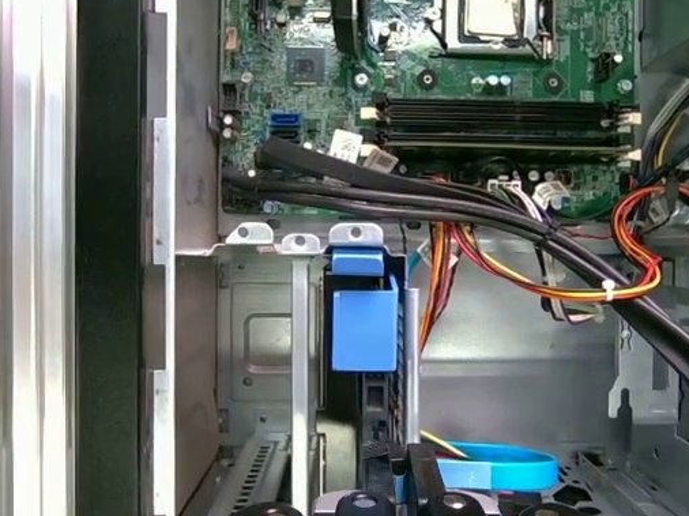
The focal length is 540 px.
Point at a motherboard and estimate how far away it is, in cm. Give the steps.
Pixel: (454, 46)
Endpoints: (221, 58), (635, 68)
Size in the image = √((635 − 221)² + (68 − 58)²) = 414 px
Actual size ≈ 24.6 cm
Distance from the camera = focal length × actual size / size in the image = 540 × 24.6 / 414 = 32.1 cm
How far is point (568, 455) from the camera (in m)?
0.333
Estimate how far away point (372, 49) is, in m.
0.312
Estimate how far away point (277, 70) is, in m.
0.313
